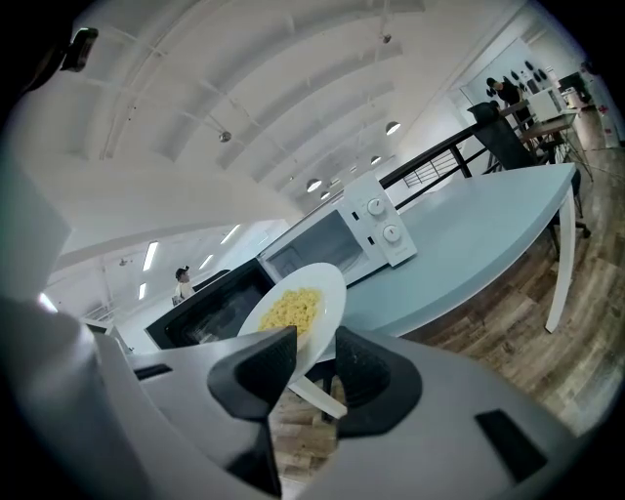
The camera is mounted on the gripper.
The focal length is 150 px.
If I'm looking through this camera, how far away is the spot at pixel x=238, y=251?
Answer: 530.4 centimetres
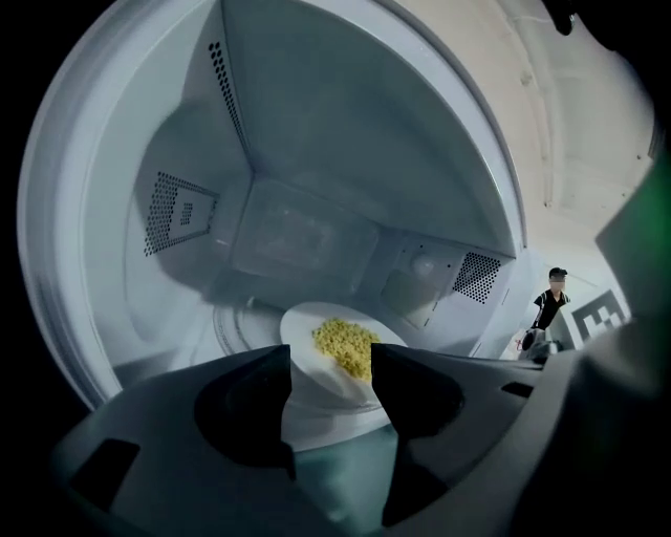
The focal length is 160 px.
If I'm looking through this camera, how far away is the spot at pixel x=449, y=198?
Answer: 10.8 centimetres
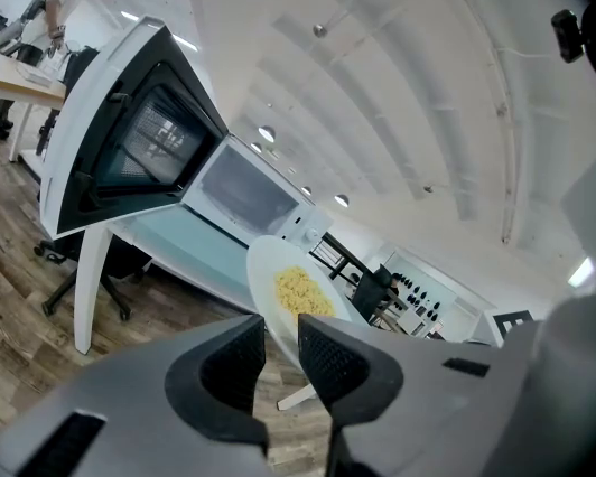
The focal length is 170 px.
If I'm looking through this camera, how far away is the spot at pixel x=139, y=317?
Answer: 65.8 centimetres
